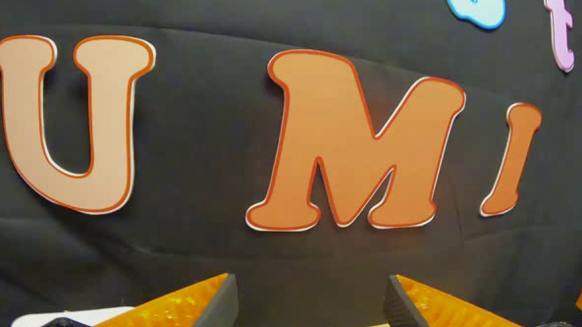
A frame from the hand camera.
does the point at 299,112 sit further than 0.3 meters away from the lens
yes
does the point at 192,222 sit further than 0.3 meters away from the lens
yes
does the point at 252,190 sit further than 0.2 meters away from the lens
yes
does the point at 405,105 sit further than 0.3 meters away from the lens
yes
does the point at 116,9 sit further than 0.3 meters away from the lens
yes
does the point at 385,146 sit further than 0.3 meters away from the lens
yes
